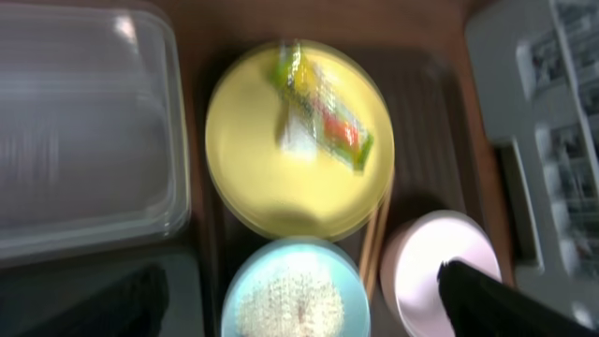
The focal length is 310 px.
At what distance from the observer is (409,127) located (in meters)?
0.346

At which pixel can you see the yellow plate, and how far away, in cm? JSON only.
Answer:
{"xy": [272, 188], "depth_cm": 28.8}

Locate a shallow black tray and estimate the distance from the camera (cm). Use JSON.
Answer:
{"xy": [56, 283], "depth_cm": 23.1}

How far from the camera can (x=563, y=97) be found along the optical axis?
300mm

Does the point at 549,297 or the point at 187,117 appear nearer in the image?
the point at 187,117

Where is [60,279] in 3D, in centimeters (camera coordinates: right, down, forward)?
(-18.6, 8.5, 23.2)

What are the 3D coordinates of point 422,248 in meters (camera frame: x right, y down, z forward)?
(0.127, 0.083, 0.320)

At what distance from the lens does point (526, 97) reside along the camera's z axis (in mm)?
331

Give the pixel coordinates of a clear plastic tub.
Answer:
(85, 132)

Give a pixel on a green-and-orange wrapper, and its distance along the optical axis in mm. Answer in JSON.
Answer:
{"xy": [323, 112], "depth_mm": 283}

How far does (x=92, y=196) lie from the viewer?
0.245m

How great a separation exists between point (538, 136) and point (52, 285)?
47.1cm

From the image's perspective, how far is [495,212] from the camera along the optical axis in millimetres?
363

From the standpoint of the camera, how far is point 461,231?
11.51 inches

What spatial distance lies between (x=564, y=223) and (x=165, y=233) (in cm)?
38.9

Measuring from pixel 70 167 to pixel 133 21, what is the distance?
0.143 meters

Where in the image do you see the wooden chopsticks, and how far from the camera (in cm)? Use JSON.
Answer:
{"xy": [376, 238], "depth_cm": 31.3}

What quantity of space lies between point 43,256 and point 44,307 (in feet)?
0.125

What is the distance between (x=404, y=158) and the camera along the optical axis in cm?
33.8

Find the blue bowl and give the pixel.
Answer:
[245,282]

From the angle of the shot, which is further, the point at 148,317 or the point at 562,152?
the point at 562,152

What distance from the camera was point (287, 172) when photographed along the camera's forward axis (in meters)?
0.295

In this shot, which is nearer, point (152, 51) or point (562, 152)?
point (152, 51)
